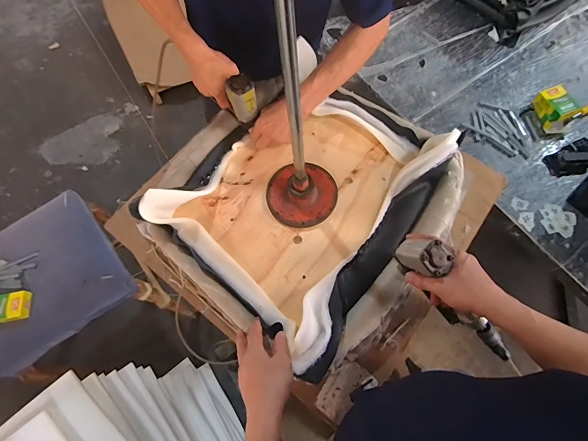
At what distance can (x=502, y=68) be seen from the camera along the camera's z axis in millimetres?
1250

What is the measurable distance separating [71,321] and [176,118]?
151.3 centimetres

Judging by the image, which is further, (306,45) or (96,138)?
(96,138)

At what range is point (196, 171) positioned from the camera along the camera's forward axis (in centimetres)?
77.9

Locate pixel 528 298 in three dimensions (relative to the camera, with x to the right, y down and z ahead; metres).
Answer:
(1.092, 0.363, 1.603)

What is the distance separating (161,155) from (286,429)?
1.682 metres

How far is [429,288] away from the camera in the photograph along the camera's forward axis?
0.529m

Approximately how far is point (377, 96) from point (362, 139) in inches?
22.13

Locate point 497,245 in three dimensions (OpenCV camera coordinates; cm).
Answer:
(94.2, 11.4, 159.2)

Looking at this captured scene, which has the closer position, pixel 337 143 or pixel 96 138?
pixel 337 143

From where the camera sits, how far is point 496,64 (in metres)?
1.248

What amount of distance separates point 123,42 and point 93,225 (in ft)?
5.125

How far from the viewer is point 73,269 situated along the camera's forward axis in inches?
44.12

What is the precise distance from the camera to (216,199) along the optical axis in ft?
2.450

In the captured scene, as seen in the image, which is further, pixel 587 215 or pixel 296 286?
pixel 587 215

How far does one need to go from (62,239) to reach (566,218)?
1.555 meters

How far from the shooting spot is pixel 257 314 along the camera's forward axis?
629mm

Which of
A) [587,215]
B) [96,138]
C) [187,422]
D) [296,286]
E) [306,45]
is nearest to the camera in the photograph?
[296,286]

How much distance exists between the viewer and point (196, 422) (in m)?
1.180

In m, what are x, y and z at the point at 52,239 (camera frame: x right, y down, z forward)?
(-0.775, 0.060, 1.157)

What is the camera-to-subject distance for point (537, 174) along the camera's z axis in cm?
107.0

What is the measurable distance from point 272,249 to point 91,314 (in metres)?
0.757

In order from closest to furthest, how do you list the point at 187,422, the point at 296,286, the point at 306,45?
the point at 296,286, the point at 306,45, the point at 187,422
